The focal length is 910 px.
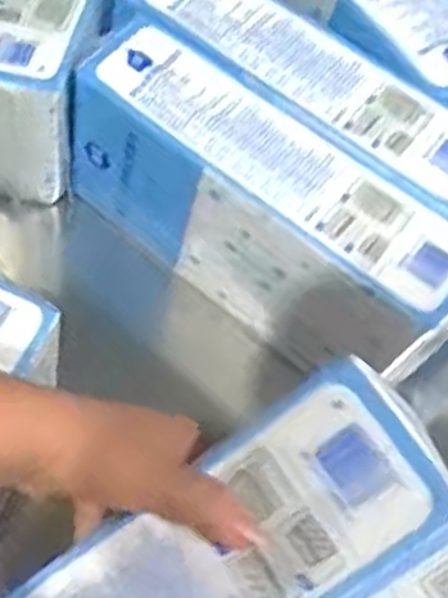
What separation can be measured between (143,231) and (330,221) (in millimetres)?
190

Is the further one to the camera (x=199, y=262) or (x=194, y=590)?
(x=199, y=262)

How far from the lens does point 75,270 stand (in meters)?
0.838

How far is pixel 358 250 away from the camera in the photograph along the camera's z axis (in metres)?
0.632

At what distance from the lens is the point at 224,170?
0.639 metres

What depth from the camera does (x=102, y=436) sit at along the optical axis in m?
0.452

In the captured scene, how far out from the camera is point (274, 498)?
0.442 m

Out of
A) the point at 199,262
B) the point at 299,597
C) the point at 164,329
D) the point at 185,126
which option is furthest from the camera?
the point at 164,329

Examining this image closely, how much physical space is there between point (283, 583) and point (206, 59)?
1.345 ft

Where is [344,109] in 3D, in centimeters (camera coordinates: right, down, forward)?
(9.1, -14.3, 69.1)

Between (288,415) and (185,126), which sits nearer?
(288,415)

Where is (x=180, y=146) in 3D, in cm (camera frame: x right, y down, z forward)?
(-3.1, -11.0, 65.2)

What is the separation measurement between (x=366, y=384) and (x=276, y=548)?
0.285ft

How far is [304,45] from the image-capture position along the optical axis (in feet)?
2.336

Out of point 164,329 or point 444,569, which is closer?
point 444,569

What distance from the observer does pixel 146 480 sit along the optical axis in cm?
45.1

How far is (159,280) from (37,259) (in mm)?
121

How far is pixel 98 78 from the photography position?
66.3 cm

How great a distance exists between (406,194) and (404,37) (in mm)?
145

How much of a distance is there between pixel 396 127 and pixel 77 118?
9.48 inches

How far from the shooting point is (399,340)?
2.126ft

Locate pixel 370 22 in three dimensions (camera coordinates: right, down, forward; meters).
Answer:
(0.117, -0.221, 0.730)

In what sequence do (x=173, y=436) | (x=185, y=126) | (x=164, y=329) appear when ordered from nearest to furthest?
1. (x=173, y=436)
2. (x=185, y=126)
3. (x=164, y=329)
